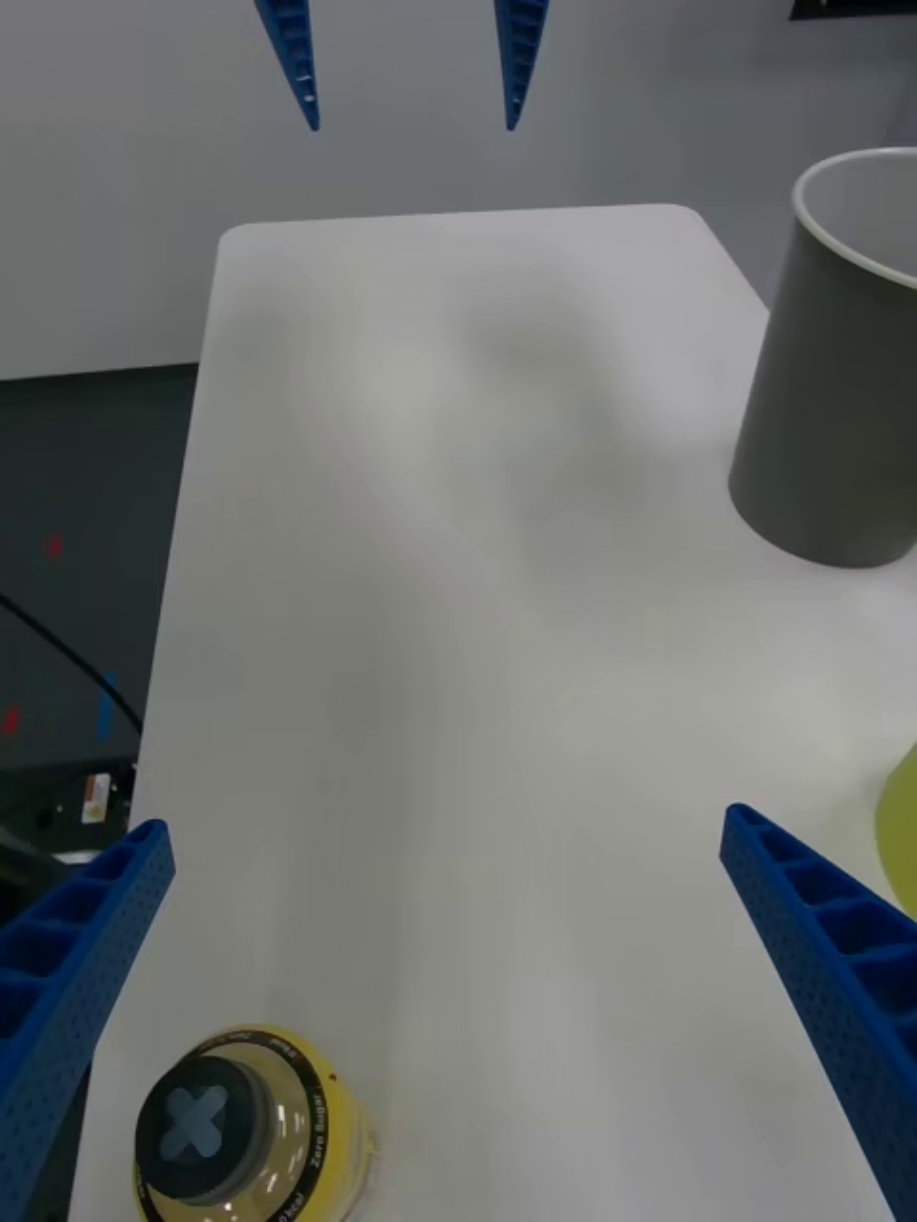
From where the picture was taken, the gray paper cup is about 51 centimeters away.
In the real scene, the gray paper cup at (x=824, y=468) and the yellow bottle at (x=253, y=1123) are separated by 50 centimeters, point to point.
